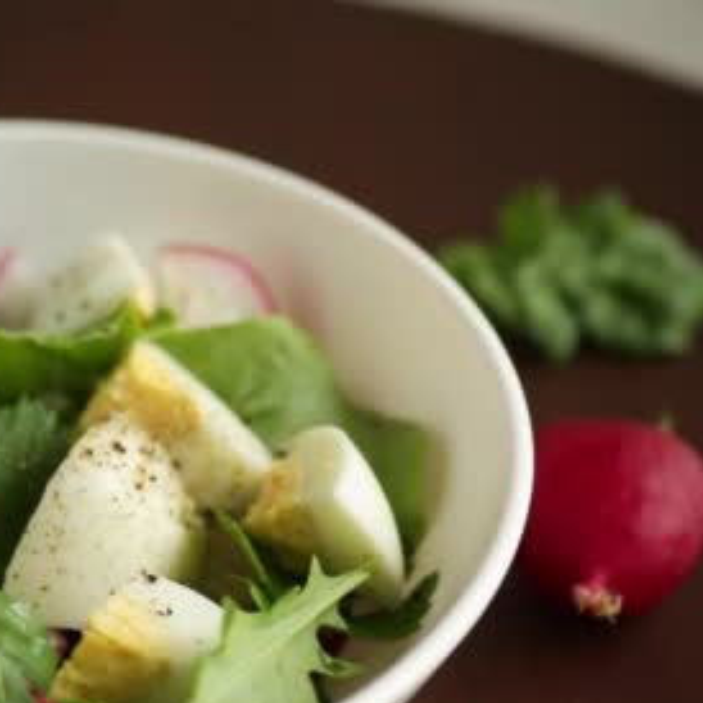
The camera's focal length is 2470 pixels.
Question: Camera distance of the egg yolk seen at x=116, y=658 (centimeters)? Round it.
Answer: Depth: 38 centimeters.

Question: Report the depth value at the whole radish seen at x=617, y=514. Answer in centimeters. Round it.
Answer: The depth is 44 centimeters.

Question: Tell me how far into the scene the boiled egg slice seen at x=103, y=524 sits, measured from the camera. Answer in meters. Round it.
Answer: About 0.40 meters.

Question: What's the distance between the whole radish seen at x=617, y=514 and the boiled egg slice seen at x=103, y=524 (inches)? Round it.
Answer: It's about 4 inches.

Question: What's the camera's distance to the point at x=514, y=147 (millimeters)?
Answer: The camera is 566 millimeters from the point at x=514, y=147.

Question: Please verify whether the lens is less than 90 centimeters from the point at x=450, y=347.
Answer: yes

